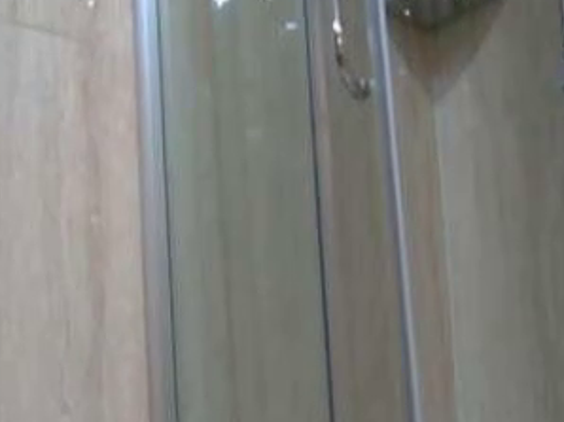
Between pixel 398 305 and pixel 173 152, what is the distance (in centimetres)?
50.7

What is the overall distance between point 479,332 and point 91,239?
95.6cm

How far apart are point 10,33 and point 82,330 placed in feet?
1.159

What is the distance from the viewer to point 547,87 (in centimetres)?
142.3

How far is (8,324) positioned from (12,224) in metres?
0.111

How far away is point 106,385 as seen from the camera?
956 mm

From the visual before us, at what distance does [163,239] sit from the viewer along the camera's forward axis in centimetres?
103.2

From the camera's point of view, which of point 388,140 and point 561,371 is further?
point 561,371

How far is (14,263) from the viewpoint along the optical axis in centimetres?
89.8

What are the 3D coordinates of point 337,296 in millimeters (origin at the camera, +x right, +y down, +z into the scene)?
(66, 78, 739)

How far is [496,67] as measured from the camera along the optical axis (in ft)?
5.015

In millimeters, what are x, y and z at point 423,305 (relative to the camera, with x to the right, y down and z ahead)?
(340, 174, 1485)

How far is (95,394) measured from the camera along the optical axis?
3.094ft

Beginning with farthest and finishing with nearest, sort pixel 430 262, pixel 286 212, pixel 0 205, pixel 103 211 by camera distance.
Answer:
pixel 430 262
pixel 103 211
pixel 0 205
pixel 286 212

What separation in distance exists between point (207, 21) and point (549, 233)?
85.1 cm

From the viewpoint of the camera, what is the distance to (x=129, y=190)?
3.405 feet

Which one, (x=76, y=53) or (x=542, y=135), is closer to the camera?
(x=76, y=53)

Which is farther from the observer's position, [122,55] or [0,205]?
[122,55]

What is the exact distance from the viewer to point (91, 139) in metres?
1.010

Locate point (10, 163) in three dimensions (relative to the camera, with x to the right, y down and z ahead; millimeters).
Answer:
(-403, -51, 921)

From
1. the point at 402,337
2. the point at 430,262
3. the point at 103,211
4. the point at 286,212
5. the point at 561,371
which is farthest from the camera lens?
the point at 430,262

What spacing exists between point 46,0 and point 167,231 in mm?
330

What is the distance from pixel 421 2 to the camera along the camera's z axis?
5.193 feet
